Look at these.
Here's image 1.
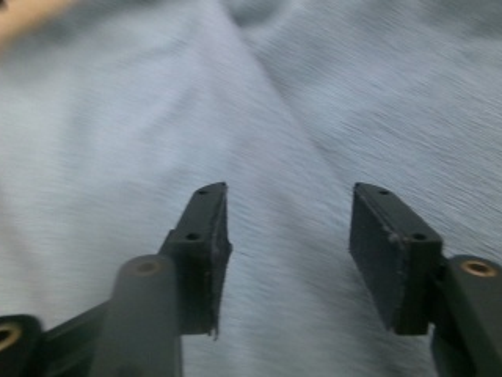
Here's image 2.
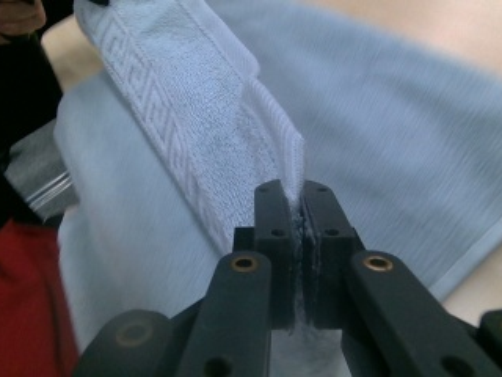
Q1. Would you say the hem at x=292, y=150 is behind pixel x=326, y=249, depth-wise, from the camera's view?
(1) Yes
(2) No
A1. (1) Yes

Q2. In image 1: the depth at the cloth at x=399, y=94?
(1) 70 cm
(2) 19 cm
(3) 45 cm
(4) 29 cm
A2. (2) 19 cm

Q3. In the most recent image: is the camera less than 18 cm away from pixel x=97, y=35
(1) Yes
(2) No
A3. (2) No

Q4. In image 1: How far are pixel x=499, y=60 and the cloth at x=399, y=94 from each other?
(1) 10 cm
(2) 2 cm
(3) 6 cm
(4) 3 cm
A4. (3) 6 cm

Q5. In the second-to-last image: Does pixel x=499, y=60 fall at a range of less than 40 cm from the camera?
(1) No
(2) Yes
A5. (2) Yes

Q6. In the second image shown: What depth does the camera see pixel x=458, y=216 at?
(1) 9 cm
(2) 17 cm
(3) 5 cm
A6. (2) 17 cm

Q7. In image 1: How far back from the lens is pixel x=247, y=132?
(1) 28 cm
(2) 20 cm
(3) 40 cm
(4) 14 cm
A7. (2) 20 cm

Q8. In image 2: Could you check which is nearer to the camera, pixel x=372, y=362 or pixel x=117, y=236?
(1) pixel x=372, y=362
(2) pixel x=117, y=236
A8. (1) pixel x=372, y=362

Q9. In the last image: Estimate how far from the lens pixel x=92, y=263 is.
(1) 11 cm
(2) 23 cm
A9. (2) 23 cm

